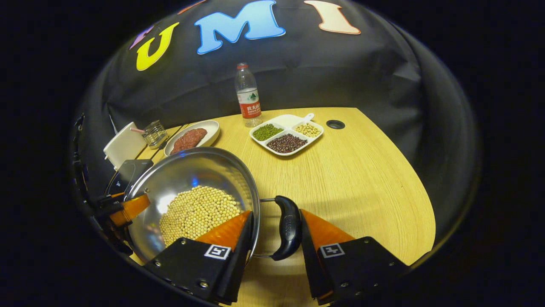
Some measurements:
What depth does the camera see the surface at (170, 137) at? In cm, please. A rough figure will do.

45cm.

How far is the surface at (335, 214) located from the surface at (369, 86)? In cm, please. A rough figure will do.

52cm.

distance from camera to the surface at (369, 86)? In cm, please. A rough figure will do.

36cm.

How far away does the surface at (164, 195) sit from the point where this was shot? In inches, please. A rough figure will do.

8in.

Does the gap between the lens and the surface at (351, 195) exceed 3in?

Yes.

